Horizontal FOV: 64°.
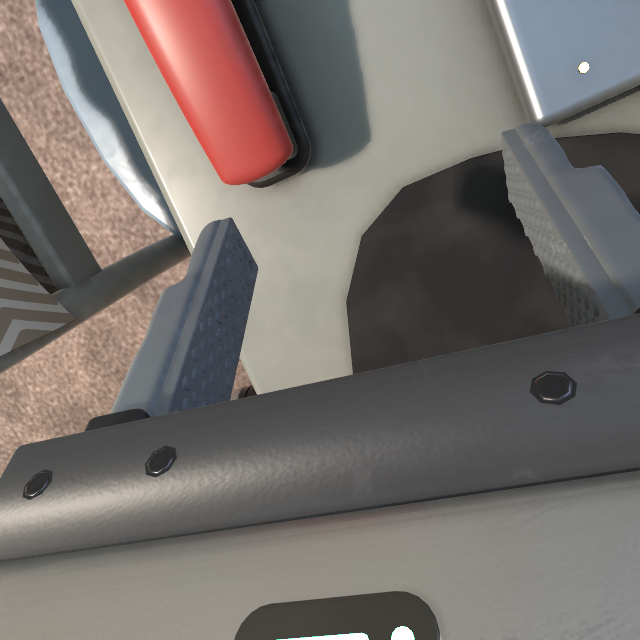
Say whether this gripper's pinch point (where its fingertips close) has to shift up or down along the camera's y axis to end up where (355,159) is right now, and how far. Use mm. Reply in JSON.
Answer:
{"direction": "up", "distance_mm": 42}

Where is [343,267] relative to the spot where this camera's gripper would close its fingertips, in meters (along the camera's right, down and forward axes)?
(-0.002, 0.006, 0.109)

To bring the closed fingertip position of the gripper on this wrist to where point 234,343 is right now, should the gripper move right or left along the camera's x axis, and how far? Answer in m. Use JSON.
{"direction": "left", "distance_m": 0.035}

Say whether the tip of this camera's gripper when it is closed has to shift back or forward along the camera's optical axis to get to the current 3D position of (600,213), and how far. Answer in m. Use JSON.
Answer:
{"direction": "back", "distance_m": 0.053}

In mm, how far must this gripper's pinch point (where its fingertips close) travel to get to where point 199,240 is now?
49

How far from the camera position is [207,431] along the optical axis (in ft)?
0.233

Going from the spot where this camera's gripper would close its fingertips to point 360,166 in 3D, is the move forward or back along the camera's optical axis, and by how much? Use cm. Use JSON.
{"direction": "forward", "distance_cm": 9.3}

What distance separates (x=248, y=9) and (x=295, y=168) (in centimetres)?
6.9

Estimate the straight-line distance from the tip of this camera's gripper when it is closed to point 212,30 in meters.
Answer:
0.096

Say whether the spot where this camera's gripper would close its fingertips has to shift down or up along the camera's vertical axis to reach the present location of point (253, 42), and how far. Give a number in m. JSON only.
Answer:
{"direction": "up", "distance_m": 0.089}

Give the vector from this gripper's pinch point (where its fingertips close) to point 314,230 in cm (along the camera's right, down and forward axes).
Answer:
(-1.6, -1.2, 10.6)

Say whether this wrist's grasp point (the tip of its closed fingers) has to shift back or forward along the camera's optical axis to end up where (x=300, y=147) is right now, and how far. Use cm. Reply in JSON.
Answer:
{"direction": "forward", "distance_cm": 8.7}

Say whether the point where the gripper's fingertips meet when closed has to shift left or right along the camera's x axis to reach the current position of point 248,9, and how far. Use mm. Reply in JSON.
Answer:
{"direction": "left", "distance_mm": 44}

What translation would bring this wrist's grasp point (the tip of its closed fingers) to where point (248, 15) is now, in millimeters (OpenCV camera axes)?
(-44, -99, 75)

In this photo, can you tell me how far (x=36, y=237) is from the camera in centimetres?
42.9

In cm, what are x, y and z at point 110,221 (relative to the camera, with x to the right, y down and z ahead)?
(-44.5, -20.9, 109.6)

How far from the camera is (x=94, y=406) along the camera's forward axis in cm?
124.6

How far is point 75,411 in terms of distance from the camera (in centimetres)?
126.1
